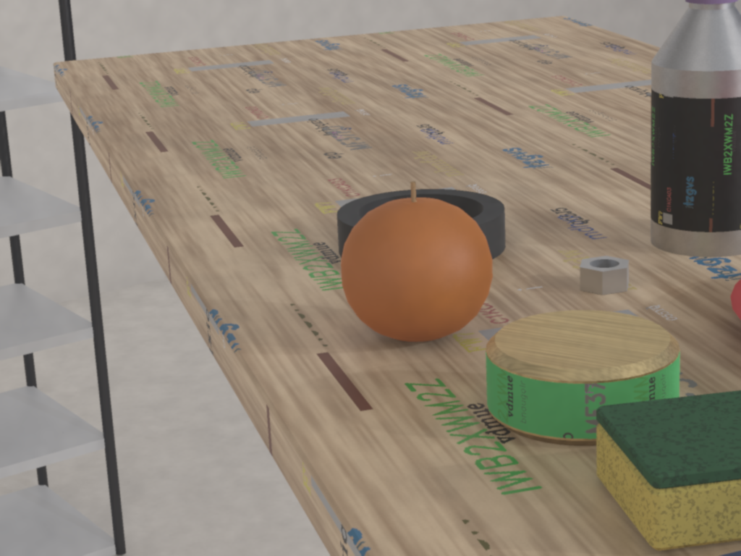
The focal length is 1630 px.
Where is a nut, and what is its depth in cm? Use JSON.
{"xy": [604, 275], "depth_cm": 88.2}
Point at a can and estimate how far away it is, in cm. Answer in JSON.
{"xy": [576, 371], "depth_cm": 68.2}
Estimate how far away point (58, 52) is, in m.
3.41
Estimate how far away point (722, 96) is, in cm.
91.4
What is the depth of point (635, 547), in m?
0.60
